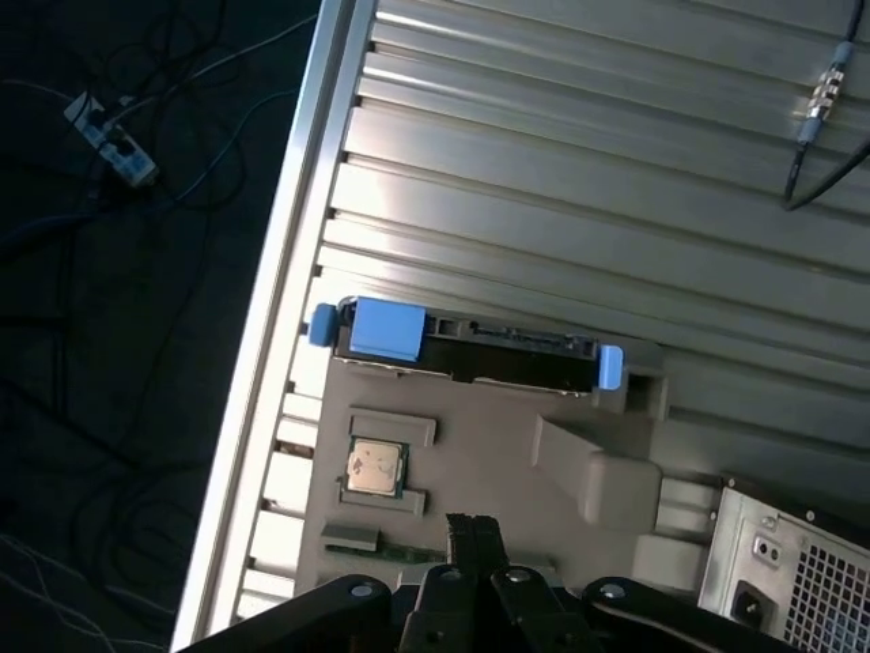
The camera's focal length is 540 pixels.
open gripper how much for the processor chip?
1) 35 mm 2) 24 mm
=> 1)
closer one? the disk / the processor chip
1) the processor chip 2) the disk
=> 2)
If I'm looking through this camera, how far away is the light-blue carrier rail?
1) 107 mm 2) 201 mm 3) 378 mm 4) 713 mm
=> 2)
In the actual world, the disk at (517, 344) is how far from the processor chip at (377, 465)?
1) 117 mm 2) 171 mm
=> 2)
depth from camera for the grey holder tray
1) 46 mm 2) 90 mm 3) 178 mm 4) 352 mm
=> 4)
